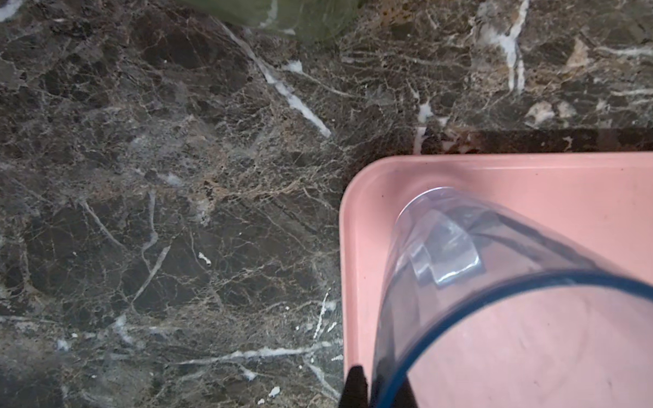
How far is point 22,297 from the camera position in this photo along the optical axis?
274 mm

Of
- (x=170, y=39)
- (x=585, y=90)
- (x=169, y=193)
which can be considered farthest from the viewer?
(x=169, y=193)

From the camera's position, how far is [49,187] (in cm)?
25.3

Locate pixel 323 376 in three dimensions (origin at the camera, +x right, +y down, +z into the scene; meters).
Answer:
(0.000, 0.106, 0.255)

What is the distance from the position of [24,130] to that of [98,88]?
0.176 feet

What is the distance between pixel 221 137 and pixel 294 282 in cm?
9.5

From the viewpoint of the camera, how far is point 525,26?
0.187 meters

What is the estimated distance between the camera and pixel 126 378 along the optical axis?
0.276m

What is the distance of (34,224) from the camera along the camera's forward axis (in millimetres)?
260

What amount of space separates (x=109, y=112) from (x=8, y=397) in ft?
0.665

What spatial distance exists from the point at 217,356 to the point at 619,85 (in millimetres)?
294

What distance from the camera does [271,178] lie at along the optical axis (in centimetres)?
23.0

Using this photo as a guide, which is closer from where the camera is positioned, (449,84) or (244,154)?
(449,84)

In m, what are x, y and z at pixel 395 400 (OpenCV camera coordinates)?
(0.015, 0.039, 0.080)

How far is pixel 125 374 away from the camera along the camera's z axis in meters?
0.276

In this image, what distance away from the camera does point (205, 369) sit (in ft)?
0.873

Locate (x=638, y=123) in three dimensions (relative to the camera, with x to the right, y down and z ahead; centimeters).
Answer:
(18.1, -4.3, 18.9)

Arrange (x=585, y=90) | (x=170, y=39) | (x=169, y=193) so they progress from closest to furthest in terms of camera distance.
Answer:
(x=585, y=90) < (x=170, y=39) < (x=169, y=193)

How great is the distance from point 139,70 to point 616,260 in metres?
0.305

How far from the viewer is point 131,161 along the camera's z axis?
0.241m

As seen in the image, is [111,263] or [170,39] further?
[111,263]

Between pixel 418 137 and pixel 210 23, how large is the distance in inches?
5.30

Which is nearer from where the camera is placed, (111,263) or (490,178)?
(490,178)
